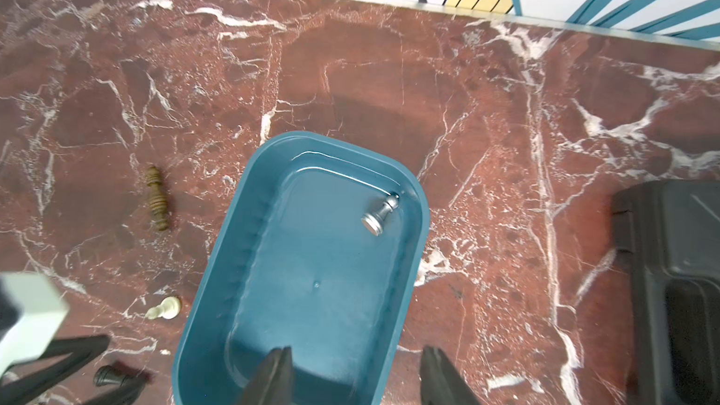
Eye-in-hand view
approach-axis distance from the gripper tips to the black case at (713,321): 11.1 cm
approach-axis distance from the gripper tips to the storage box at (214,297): 14.9 cm
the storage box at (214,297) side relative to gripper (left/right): left
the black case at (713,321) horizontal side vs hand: right
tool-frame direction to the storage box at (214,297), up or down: down
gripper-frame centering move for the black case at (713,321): right: 27.4 cm, then down: 10.8 cm
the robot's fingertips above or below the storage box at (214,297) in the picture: below
